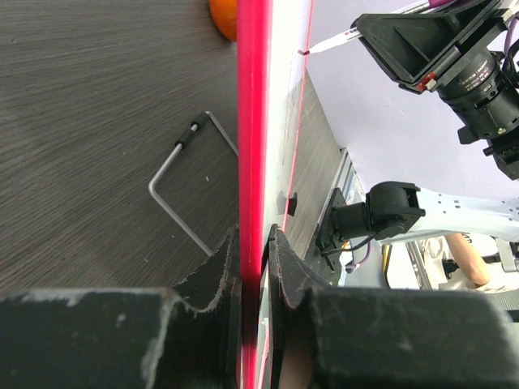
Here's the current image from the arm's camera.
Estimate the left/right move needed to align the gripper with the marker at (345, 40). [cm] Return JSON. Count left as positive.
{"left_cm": -9.0}
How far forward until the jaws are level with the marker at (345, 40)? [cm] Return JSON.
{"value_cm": 23.9}
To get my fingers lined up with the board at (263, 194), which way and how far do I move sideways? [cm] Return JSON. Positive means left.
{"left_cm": -0.4}
